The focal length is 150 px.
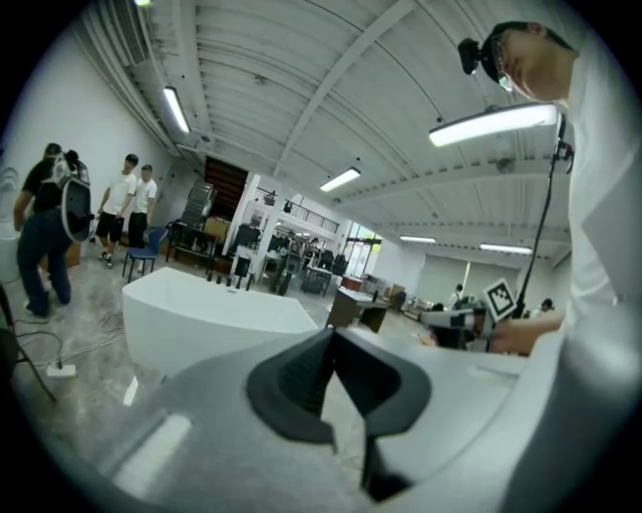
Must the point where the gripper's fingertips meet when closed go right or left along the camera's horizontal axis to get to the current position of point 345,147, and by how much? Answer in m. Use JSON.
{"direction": "right", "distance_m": 0.345}

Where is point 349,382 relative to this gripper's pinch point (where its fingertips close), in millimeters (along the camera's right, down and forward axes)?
(6, 31, -29)

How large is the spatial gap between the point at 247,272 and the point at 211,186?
9.792 feet

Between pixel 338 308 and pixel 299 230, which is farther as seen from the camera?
pixel 299 230

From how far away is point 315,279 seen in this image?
18.208 ft

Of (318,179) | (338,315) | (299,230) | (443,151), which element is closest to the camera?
(443,151)

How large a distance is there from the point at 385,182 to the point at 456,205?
6.287 feet

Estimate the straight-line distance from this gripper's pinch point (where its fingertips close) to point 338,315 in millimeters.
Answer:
3010

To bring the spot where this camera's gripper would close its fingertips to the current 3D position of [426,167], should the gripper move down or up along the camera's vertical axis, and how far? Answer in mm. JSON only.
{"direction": "up", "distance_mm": 1714}

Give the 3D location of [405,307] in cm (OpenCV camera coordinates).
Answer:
(348.2, 240.6, 617.2)

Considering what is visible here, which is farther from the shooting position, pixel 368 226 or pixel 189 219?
pixel 368 226

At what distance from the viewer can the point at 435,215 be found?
3.96 m

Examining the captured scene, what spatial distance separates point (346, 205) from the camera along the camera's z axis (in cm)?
504.0

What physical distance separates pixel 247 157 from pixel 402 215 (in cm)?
543.6

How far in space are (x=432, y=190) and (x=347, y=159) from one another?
208.4cm

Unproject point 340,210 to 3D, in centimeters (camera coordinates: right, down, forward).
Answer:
(46.7, -161.0, 554.4)

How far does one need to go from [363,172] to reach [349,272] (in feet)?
12.56

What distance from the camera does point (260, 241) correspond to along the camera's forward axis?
4.47 m

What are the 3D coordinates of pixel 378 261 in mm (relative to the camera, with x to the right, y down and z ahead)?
(2161, 313, 6292)

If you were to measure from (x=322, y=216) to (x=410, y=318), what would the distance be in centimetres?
577.2

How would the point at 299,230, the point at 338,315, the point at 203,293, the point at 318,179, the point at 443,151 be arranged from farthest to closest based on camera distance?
the point at 299,230 → the point at 318,179 → the point at 338,315 → the point at 443,151 → the point at 203,293

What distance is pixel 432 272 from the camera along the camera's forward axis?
227.01 inches

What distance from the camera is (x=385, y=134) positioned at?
2.04 m

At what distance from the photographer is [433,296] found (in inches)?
219.52

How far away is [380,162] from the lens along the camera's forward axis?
9.213 feet

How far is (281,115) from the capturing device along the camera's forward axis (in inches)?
85.68

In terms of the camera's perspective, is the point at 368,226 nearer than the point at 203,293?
No
